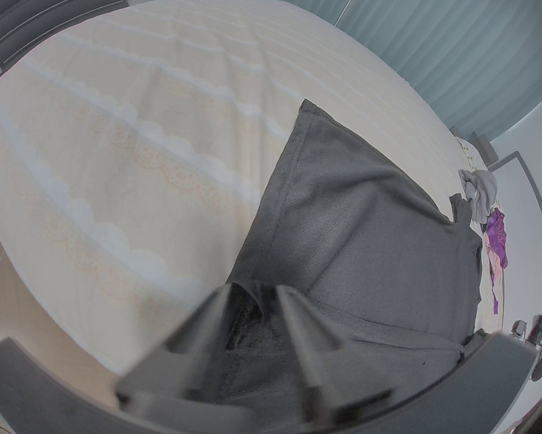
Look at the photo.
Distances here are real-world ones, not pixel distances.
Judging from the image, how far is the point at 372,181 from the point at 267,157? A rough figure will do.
4 in.
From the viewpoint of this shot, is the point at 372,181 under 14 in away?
Yes.
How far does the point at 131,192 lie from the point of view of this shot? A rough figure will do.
4 in.
